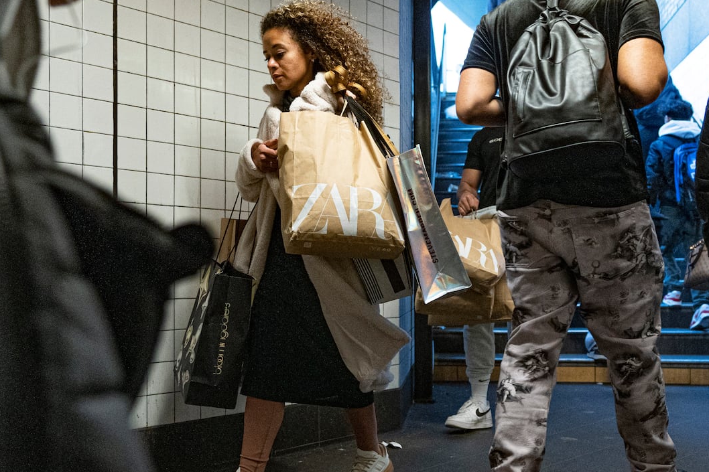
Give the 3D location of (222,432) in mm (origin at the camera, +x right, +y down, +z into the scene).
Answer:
(-199, 297, 1077)

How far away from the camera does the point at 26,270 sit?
253mm

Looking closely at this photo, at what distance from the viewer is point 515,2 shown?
65.4 inches

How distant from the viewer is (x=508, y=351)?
5.40ft

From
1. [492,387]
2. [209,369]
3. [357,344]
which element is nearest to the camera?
[209,369]

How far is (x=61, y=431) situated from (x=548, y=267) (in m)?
1.50

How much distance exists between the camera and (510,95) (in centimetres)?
154

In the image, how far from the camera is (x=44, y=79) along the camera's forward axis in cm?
27

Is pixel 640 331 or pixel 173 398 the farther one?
pixel 640 331

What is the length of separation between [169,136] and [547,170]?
1260mm

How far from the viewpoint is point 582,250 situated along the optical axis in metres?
1.59

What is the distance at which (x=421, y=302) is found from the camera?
8.39ft

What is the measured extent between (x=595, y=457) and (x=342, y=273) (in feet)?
4.13

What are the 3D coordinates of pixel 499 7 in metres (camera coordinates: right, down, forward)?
(0.34, -0.54, 1.71)

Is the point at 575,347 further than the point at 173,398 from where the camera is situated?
Yes

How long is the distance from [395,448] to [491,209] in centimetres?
104

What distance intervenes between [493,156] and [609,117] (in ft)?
5.67

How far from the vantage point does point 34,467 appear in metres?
0.26

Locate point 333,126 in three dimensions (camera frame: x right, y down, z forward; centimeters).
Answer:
(-4, -23, 154)

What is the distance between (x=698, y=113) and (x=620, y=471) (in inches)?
195

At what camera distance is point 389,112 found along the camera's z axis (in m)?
2.98

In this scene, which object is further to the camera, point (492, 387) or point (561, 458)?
point (492, 387)

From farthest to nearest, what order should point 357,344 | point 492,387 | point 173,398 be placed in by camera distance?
point 492,387 → point 357,344 → point 173,398
